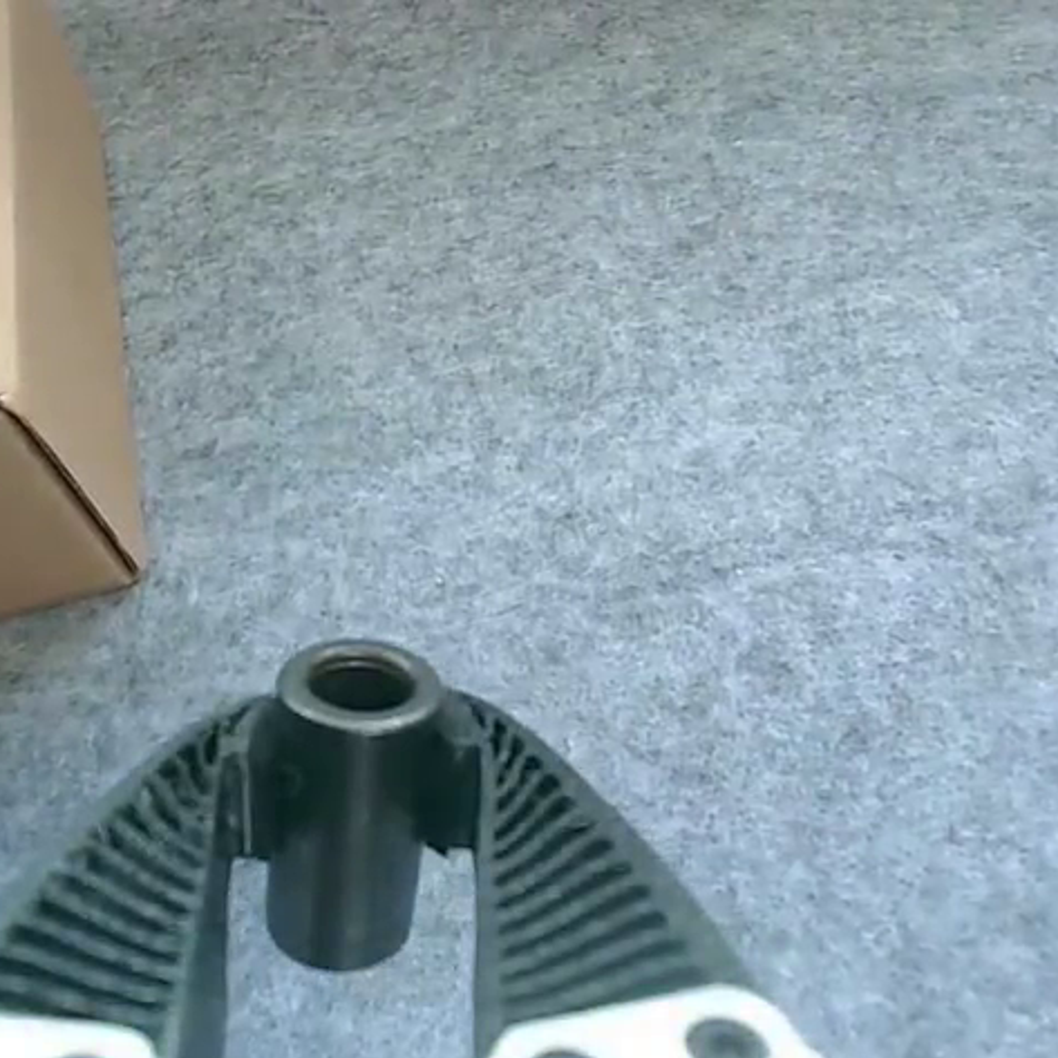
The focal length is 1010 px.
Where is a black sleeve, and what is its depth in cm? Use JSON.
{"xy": [345, 788], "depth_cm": 11.1}
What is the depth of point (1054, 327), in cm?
24.4
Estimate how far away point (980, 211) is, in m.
0.265
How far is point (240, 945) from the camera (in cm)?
19.2
